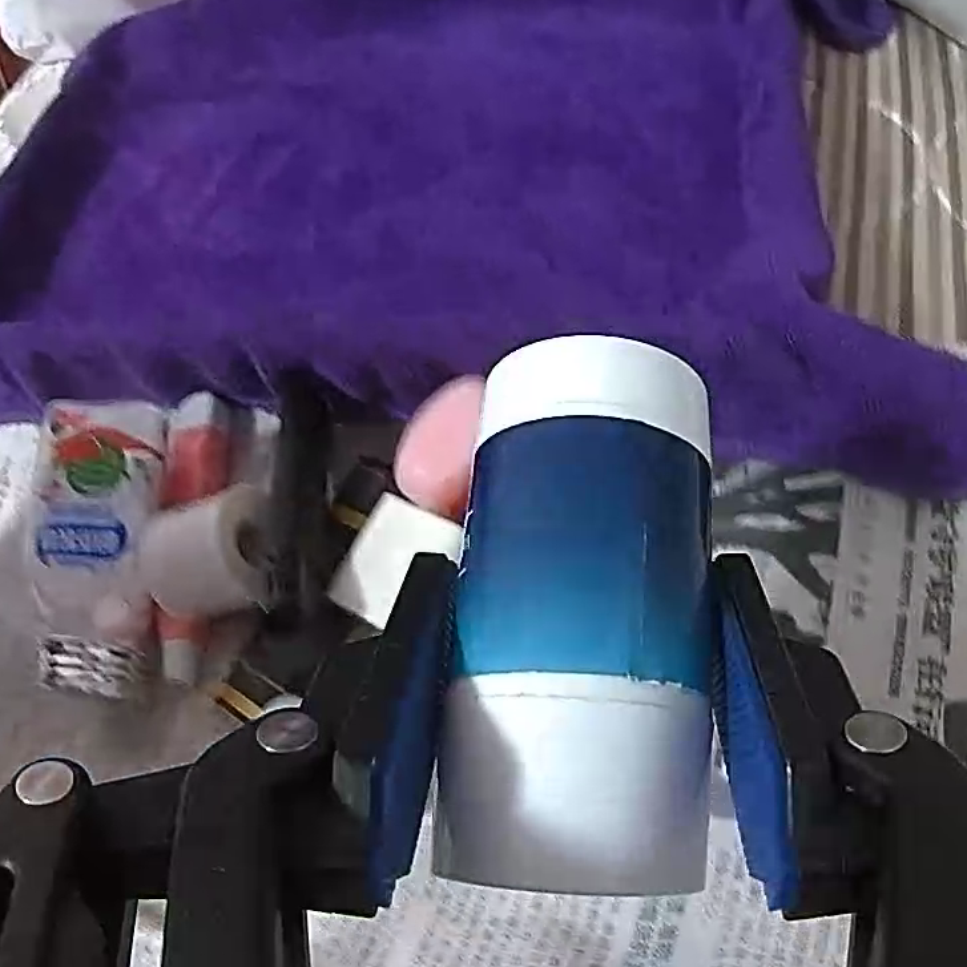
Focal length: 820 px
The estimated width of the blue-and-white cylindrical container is 0.031 metres.
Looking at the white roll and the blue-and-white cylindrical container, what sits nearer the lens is the blue-and-white cylindrical container.
